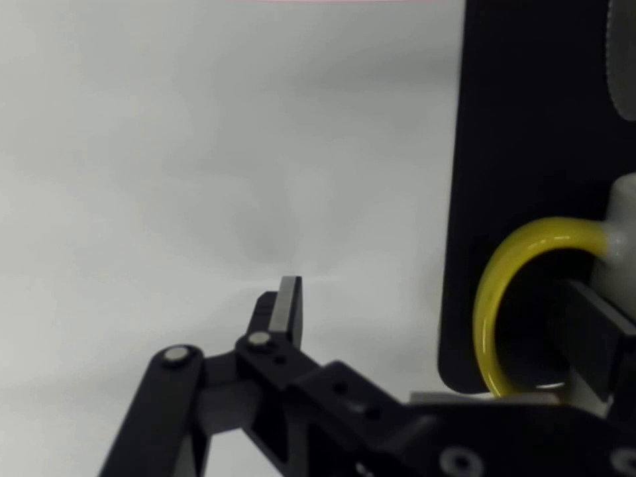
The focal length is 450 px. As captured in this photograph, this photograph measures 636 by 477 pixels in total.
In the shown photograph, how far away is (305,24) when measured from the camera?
0.137 meters

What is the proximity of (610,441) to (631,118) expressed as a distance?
13.1 cm

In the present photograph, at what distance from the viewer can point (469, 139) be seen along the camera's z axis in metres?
0.154

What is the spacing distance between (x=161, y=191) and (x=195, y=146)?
19mm

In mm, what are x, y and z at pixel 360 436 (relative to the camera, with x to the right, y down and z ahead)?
(7, 34, 77)

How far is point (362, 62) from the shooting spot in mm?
142

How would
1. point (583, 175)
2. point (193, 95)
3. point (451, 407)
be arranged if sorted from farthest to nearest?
1. point (583, 175)
2. point (193, 95)
3. point (451, 407)

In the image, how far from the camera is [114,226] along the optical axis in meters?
0.152

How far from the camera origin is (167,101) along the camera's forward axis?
140mm

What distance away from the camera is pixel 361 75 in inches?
5.65

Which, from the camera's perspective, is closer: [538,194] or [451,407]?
[451,407]

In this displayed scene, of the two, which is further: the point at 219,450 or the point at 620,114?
the point at 219,450

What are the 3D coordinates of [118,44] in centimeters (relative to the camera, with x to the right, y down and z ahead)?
(-5.7, -5.6, 13.3)

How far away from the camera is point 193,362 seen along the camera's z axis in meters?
0.107

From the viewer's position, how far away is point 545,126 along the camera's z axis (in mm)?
156

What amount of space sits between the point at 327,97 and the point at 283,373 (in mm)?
88

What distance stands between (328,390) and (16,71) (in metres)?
0.125
